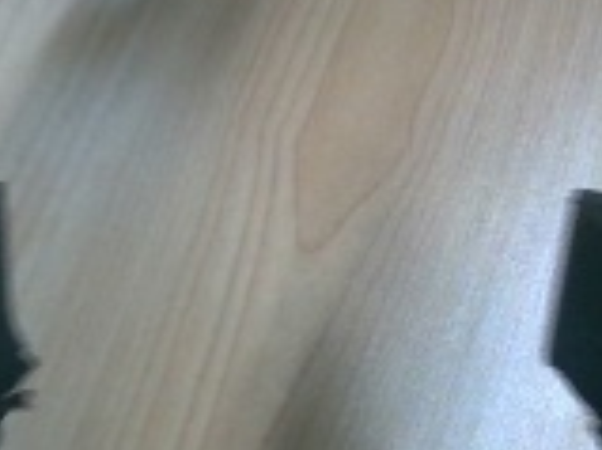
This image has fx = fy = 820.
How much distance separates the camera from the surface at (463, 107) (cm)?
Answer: Around 18.2 cm.
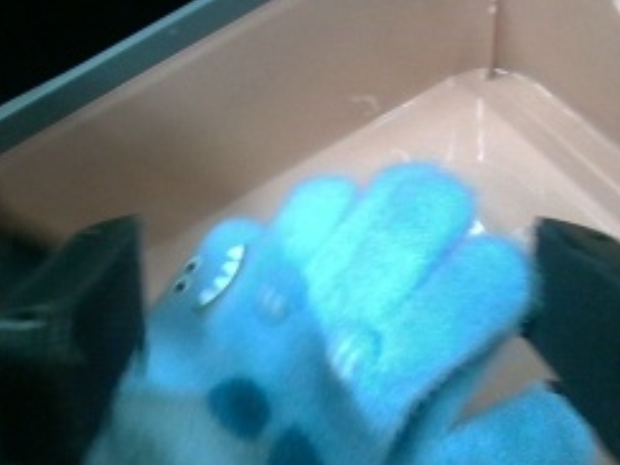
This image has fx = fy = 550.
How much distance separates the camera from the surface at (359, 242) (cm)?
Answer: Around 13.5 cm.
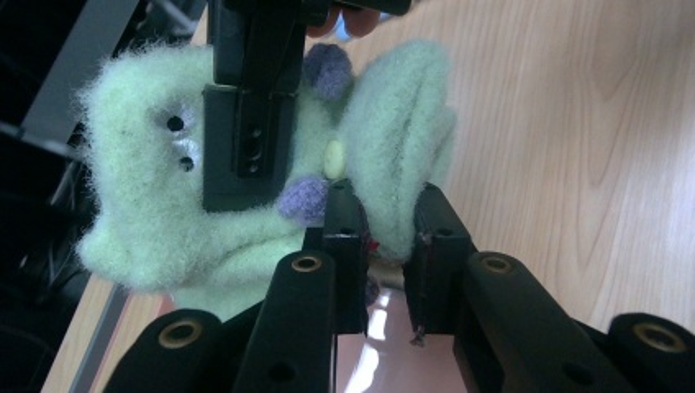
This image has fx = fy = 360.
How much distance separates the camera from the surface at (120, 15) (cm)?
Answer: Around 133.4 cm.
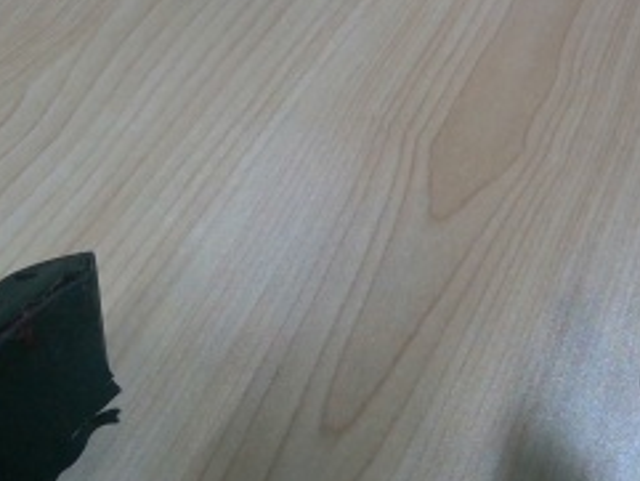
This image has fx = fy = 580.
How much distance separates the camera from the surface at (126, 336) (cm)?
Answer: Around 13.0 cm.
